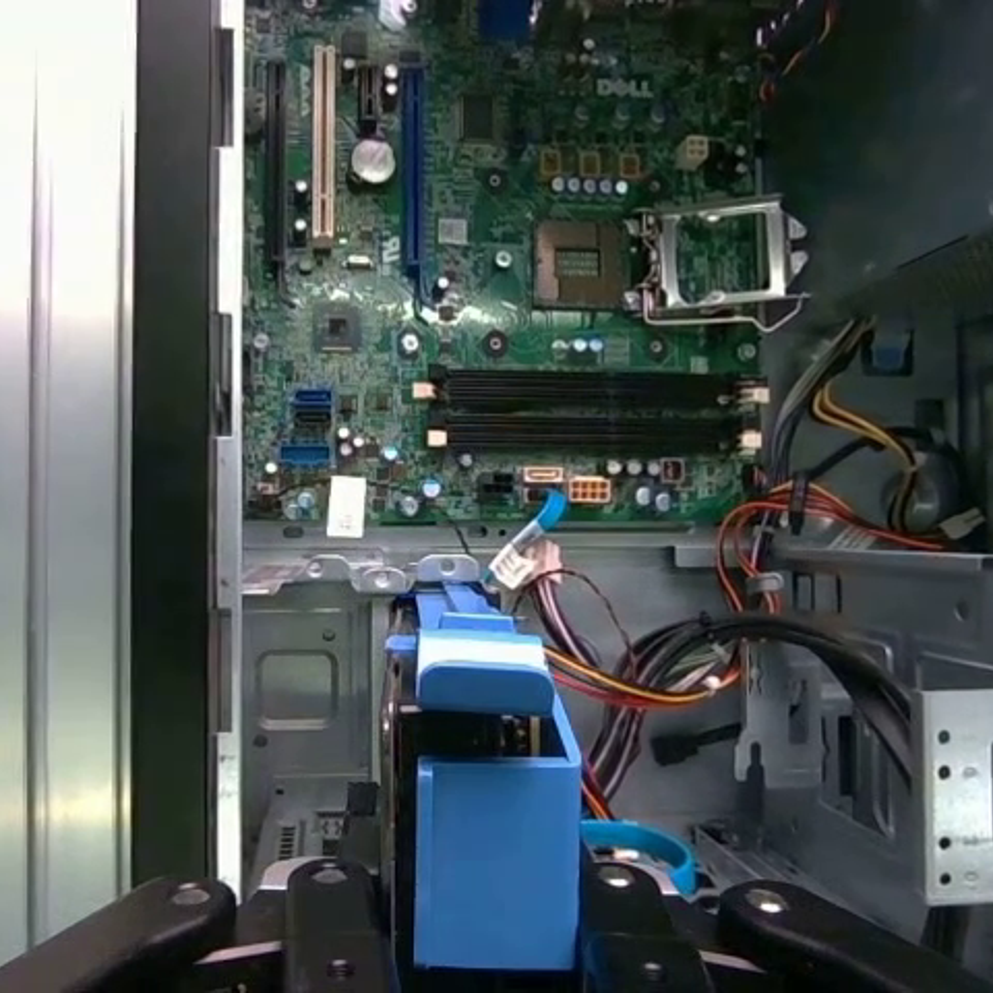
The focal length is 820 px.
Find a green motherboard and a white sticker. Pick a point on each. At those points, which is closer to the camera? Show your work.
Green motherboard: at (452, 176), depth ≈ 37.4 cm
White sticker: at (344, 522), depth ≈ 30.3 cm
Compare the depths: 30.3 < 37.4
Closer: white sticker
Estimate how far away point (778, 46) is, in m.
0.374
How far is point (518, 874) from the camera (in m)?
0.106
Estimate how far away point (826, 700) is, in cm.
38.7
